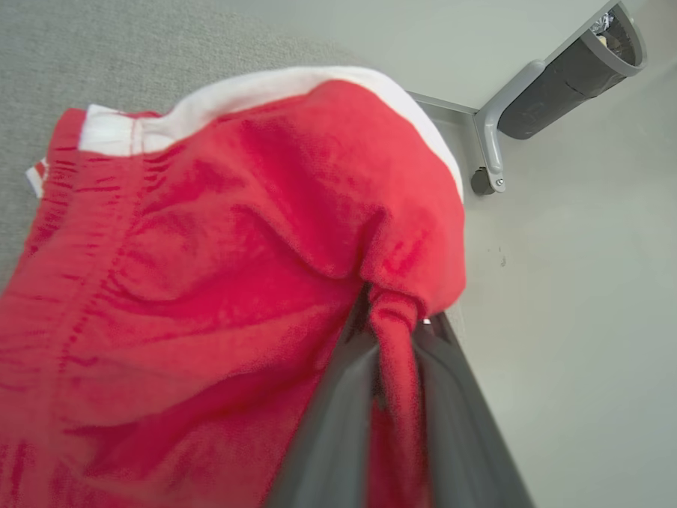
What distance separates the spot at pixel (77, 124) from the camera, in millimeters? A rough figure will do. 182
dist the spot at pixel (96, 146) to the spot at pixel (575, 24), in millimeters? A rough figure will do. 771
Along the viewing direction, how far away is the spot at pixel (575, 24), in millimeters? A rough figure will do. 605
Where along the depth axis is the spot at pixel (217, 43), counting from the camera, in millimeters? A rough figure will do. 257
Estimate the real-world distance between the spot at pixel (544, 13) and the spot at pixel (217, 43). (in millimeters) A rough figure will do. 599
